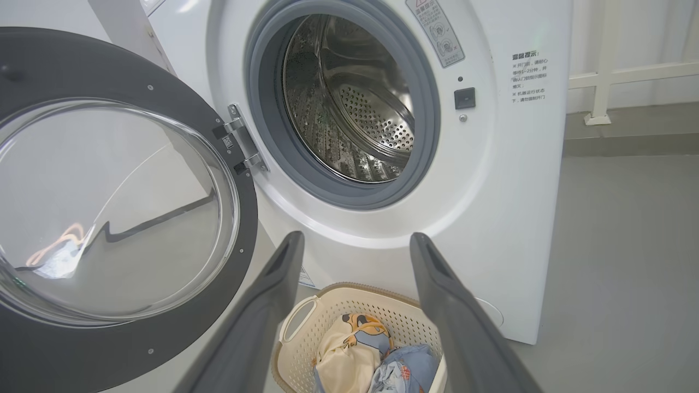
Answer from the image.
<question>If you stretched a string from the surface at column 562, row 111 straight to the white rail at pixel column 600, row 70, how long would it be?
[A] 1.606 meters [B] 0.944 meters</question>
<answer>B</answer>
<question>Distance from camera: which is greater, the white rail at pixel column 600, row 70 or the door at pixel column 164, row 349?
[A] the door [B] the white rail</question>
<answer>B</answer>
<question>What is the distance between the camera and the basket at pixel column 355, row 297?
[A] 0.583 meters [B] 0.352 meters</question>
<answer>A</answer>
<question>How far back from the lens is the surface at column 208, row 267?
[A] 0.507 meters [B] 0.847 meters</question>
<answer>A</answer>
<question>Compared with the surface at column 293, row 136, is the surface at column 494, row 289 closer to the camera?
[A] No [B] Yes</question>
<answer>B</answer>
<question>In this image, is the surface at column 226, row 250 over 0.9 meters away from the camera?
[A] Yes [B] No</question>
<answer>B</answer>
<question>Would you say the surface at column 620, row 289 sits under 0.9 meters away from the camera?
[A] Yes [B] No</question>
<answer>A</answer>
<question>Between the surface at column 210, row 78 and the surface at column 562, row 111, what's closest to the camera?
[A] the surface at column 210, row 78 [B] the surface at column 562, row 111</question>
<answer>B</answer>
